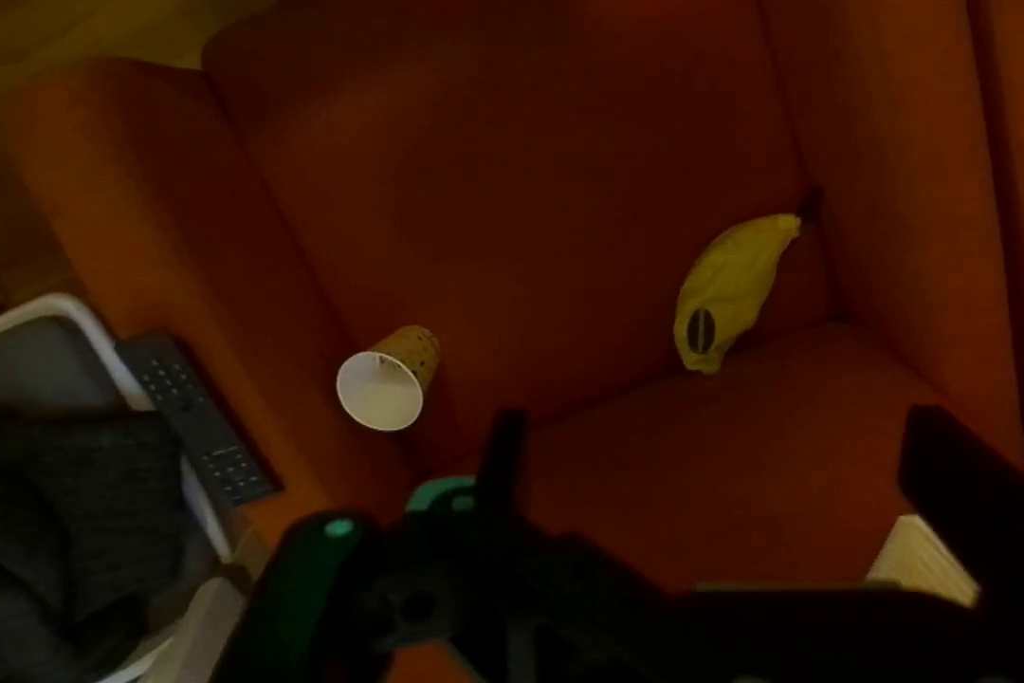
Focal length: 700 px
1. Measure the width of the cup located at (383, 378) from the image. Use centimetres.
10.9
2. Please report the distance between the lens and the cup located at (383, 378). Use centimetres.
71.3
